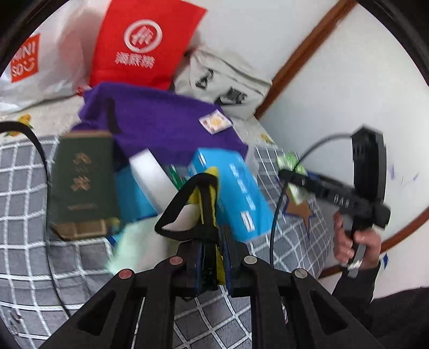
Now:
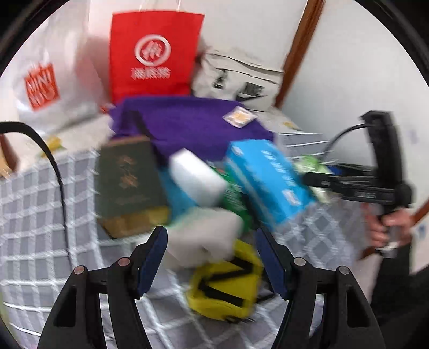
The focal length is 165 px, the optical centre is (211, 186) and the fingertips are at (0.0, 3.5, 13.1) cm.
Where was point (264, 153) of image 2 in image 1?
[230, 168]
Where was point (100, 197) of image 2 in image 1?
[52, 196]
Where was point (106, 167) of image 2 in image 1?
[62, 163]
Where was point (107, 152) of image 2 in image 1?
[67, 144]
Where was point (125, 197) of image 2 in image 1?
[74, 201]
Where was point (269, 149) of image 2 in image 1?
[237, 164]
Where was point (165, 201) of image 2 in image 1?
[117, 208]
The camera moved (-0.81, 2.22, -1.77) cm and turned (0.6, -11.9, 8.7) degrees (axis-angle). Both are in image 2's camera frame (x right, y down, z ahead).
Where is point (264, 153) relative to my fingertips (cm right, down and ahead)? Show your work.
Match in image 1: (230, 168)
Lens distortion: too large to triangulate
Estimated depth ≈ 28.3 cm
Right of the camera ≈ 9.5 cm
Down from the camera ≈ -5.9 cm
From the fingertips = (right, down, depth) - fingertips = (9.5, -5.9, 28.3) - (0.0, 3.5, 13.1) = (9.5, -9.4, 15.2) cm
Would the fingertips close on that exact spot? no
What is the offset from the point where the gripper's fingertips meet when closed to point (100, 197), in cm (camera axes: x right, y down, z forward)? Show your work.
Match in image 1: (52, 196)
Lens distortion: too large to triangulate
Estimated depth ≈ 16.0 cm
Right of the camera ≈ -12.8 cm
Down from the camera ≈ 1.2 cm
From the fingertips = (right, down, depth) - fingertips = (-12.8, 1.2, 16.0) - (0.0, 3.5, 13.1) = (-12.8, -2.3, 2.9) cm
Would the fingertips close on that exact spot? no
